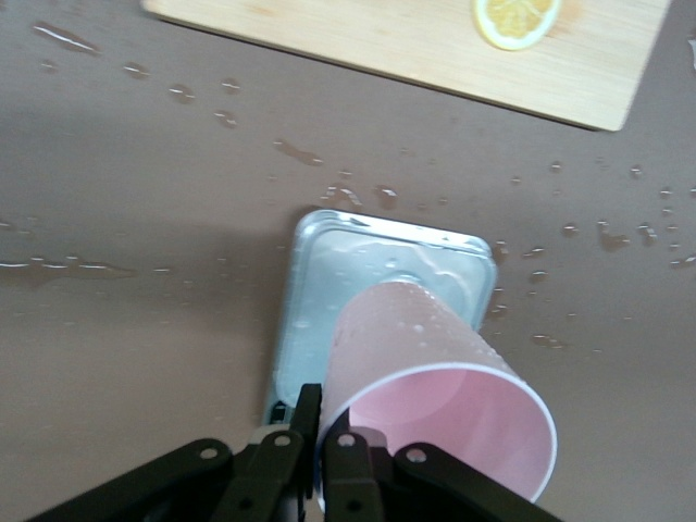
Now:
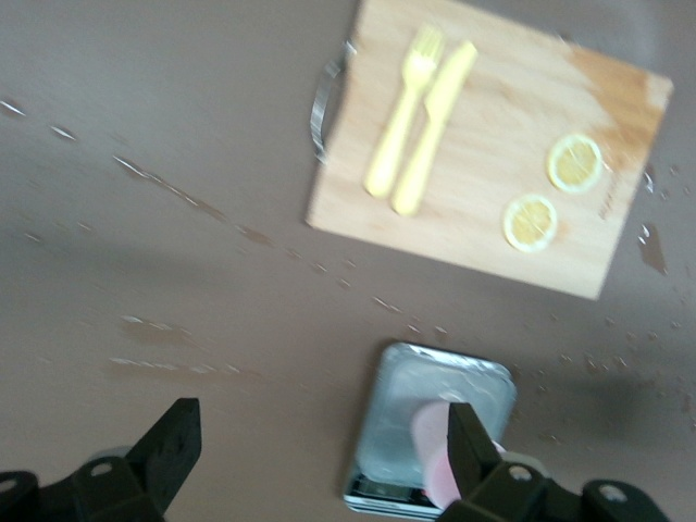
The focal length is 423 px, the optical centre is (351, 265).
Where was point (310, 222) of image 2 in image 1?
[150, 6]
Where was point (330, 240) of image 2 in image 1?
[192, 44]
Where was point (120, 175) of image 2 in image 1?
out of view
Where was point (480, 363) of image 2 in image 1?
[444, 235]
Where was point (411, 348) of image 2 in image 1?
[337, 216]
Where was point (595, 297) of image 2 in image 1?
[618, 128]
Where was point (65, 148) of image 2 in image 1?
out of view
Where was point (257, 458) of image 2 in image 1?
[138, 384]
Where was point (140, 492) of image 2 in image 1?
on the gripper
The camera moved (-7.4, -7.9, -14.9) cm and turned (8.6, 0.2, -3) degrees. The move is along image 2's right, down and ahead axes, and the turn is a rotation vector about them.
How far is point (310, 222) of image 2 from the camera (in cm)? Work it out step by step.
In image 1: (150, 6)
Lens distortion: small
Without the rotation = (150, 6) rotated by (-8.6, -0.2, 3) degrees = (175, 77)
Shift in y = 77 - 222 = -145 px
Pixels from centre = 77 - 265 = -188 px
Depth = (focal length * move down - pixels from centre * move ahead) / shift = (423 * (-7.9) - (-188) * (-14.9)) / (-145) = (-3341.7 - 2801.2) / (-145) = -6142.9 / (-145) = 42.4 cm
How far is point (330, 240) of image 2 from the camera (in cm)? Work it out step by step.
In image 1: (192, 44)
Lens distortion: small
Without the rotation = (192, 44) rotated by (-8.6, -0.2, 3) degrees = (210, 112)
Shift in y = 112 - 240 = -128 px
Pixels from centre = 112 - 265 = -153 px
Depth = (focal length * move down - pixels from centre * move ahead) / shift = (423 * (-7.9) - (-153) * (-14.9)) / (-128) = (-3341.7 - 2279.7) / (-128) = -5621.4 / (-128) = 43.9 cm
